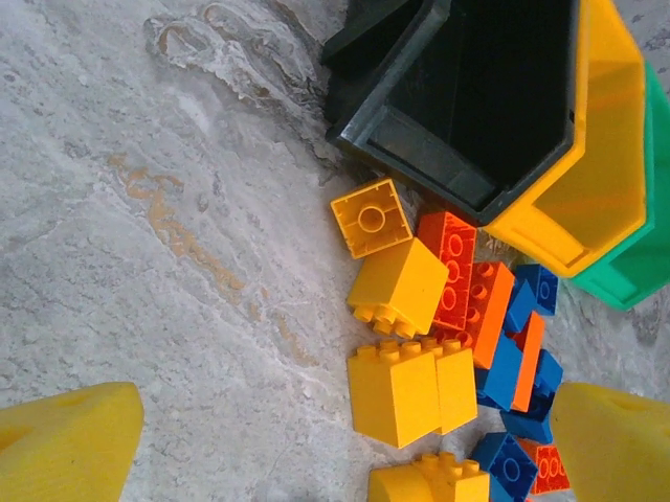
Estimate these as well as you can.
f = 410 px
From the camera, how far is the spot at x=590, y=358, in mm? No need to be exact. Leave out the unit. 405
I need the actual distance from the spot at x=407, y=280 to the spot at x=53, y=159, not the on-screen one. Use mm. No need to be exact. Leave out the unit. 150
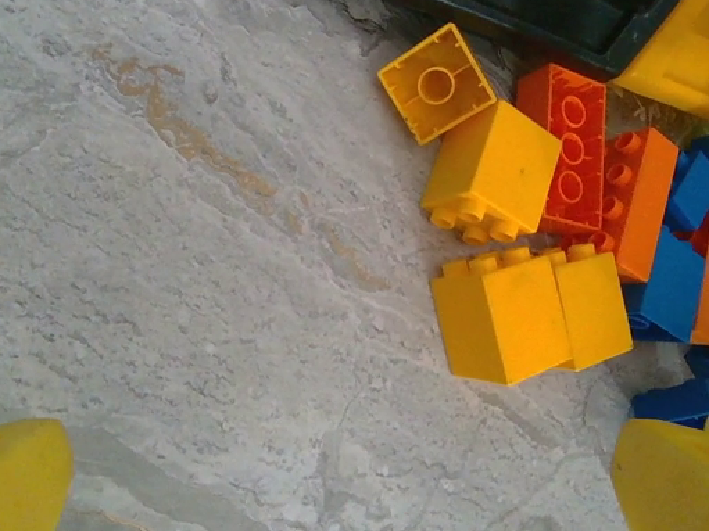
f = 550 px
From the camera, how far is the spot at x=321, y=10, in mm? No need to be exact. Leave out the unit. 198
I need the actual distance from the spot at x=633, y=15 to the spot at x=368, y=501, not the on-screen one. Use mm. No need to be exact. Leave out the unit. 205
